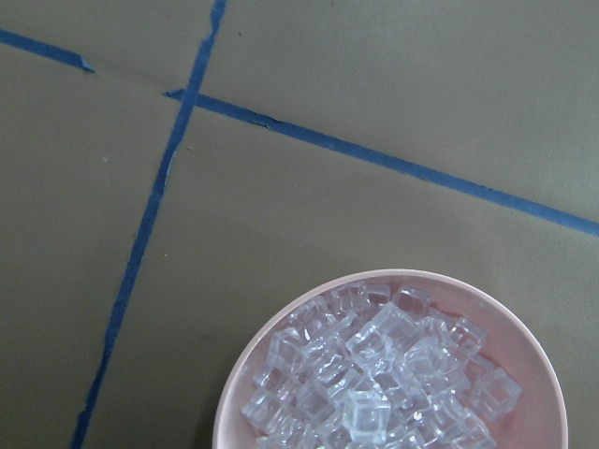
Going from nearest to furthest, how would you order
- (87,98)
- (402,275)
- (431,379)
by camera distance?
(402,275) < (431,379) < (87,98)

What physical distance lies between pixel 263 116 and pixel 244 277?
12.5cm

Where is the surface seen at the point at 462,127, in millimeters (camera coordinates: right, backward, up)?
(127, -340, 75)

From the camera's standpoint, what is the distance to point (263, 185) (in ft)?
1.100

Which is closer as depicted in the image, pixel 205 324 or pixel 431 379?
pixel 431 379

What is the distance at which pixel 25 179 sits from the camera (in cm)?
32.8

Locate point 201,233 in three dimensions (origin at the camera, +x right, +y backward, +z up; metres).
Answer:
(-0.077, -0.334, -0.008)

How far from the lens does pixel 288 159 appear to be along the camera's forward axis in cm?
33.5

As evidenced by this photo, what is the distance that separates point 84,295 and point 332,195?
0.206m

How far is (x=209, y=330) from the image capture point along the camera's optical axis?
337mm

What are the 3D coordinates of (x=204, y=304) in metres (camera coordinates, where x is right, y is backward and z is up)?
(-0.075, -0.336, -0.063)

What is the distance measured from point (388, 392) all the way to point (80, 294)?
0.782ft

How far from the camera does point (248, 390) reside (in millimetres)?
290

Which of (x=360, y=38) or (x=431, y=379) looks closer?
(x=431, y=379)

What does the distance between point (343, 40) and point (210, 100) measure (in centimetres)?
11.2

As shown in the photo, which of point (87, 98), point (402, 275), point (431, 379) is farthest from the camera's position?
point (87, 98)

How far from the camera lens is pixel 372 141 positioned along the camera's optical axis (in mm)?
337

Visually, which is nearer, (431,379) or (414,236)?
(431,379)

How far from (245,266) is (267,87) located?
0.139 m

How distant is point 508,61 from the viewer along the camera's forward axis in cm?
34.0

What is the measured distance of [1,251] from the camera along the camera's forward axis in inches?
12.97

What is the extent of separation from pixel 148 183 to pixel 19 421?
21.1 centimetres

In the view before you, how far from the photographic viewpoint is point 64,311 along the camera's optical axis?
13.10 inches
